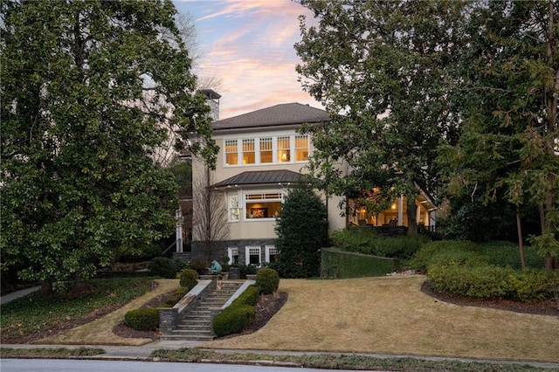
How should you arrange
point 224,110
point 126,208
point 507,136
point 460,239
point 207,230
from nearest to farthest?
point 507,136
point 126,208
point 460,239
point 207,230
point 224,110

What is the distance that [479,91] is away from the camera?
805 inches

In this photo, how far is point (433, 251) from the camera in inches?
882

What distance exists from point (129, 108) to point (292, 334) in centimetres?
1063

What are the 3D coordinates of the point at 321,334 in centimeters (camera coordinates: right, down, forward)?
(129, 451, 1591)

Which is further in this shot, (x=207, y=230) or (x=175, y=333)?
(x=207, y=230)

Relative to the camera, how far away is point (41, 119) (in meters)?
19.5

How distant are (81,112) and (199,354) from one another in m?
9.19

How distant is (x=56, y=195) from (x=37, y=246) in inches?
82.8

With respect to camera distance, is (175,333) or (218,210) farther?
(218,210)

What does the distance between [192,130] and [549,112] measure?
13.4 m

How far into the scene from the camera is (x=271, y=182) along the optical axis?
3127 cm

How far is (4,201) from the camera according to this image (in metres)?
18.1

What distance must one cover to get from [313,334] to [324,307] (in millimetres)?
2405

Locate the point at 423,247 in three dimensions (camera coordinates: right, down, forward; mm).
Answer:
(6434, 2757, 23375)

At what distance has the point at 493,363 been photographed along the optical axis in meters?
12.3

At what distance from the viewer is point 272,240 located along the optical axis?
32.2 m

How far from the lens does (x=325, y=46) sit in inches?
1037

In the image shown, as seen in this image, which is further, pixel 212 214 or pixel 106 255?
pixel 212 214

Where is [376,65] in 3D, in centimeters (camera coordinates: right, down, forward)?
(456, -571, 2466)

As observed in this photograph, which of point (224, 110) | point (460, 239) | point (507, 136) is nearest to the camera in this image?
point (507, 136)

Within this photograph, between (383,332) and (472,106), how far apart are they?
834 cm

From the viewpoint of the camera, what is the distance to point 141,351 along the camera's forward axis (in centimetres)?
1542
